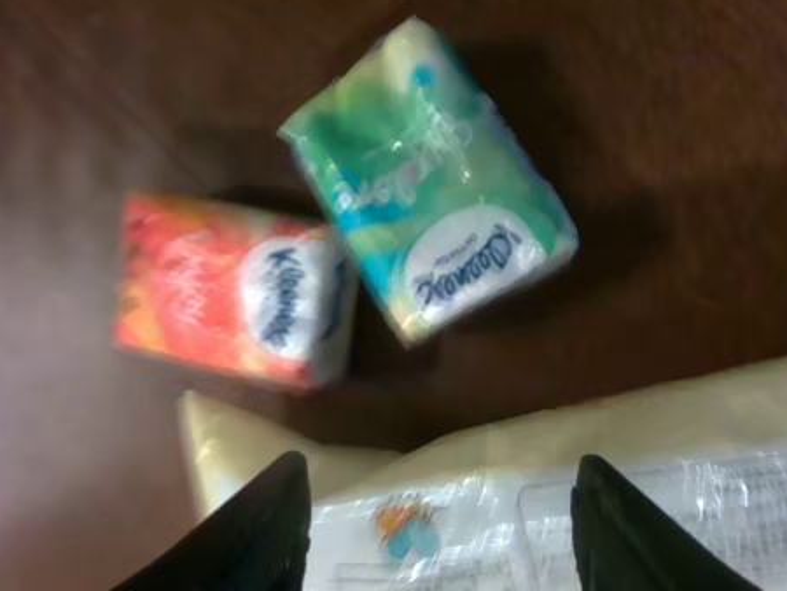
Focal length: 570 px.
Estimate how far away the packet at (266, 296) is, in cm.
18.0
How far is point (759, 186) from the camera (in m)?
0.153
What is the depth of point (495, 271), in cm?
14.5
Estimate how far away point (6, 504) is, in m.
0.238
